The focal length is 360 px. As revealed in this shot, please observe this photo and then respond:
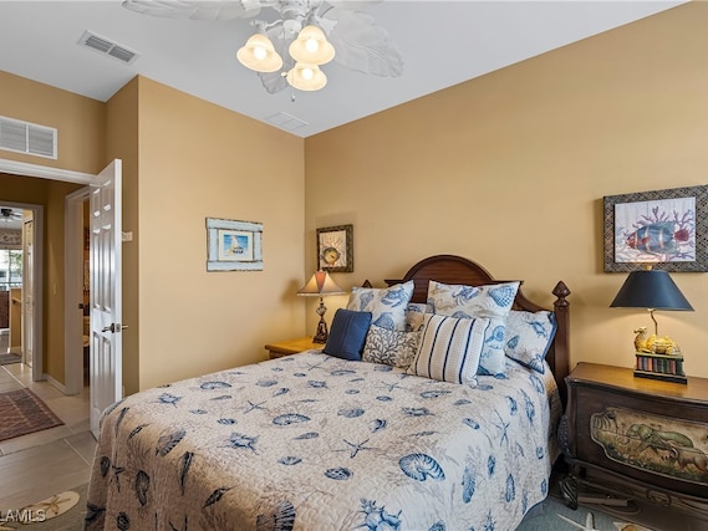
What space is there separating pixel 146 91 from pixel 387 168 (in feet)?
6.53

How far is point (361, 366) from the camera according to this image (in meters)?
2.32

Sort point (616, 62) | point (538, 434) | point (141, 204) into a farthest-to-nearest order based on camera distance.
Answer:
point (141, 204) → point (616, 62) → point (538, 434)

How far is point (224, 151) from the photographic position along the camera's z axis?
3.25 meters

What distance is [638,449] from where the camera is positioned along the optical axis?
5.75ft

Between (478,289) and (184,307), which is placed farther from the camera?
(184,307)

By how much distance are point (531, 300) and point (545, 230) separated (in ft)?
1.59

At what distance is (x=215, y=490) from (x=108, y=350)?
216 cm

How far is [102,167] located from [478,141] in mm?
3135

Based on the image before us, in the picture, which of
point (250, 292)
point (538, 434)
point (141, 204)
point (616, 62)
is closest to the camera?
point (538, 434)

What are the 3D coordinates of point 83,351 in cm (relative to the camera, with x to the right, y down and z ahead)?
(-322, 103, 437)

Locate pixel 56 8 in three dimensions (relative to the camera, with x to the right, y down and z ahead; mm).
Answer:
(-1666, -1444, 2053)

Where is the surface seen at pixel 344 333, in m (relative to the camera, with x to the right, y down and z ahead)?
(-0.07, 0.48, 2.55)

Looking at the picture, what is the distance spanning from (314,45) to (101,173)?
2.25m

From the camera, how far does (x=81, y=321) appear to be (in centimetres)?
420

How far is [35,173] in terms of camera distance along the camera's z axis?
9.07ft

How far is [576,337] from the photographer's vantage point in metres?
2.32

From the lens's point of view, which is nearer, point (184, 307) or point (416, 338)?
point (416, 338)

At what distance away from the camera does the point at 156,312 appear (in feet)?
9.06

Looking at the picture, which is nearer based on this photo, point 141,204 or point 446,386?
point 446,386

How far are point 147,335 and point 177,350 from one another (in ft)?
0.87

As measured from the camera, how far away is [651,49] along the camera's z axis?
211cm

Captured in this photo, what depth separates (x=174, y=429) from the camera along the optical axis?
1397mm
